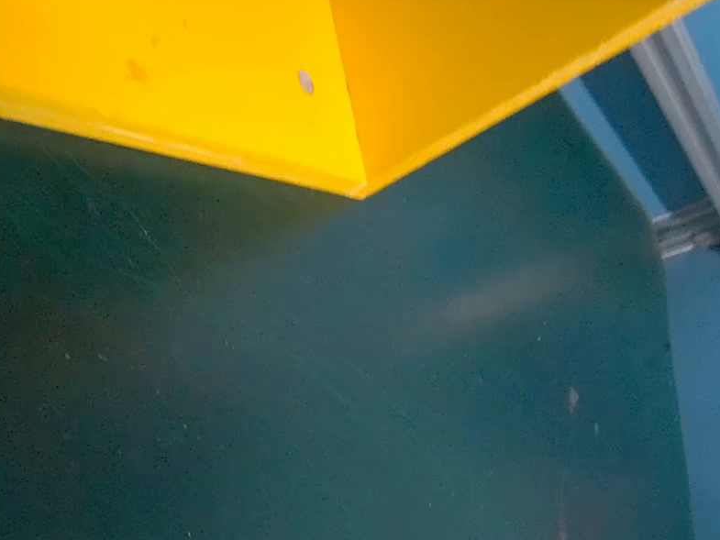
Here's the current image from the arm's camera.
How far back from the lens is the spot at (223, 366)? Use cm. I'd say 20.7 centimeters.
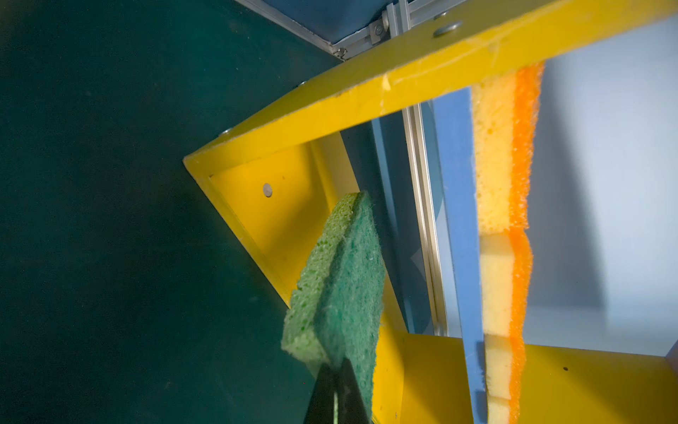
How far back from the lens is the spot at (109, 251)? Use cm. I'd say 10.5 centimeters.
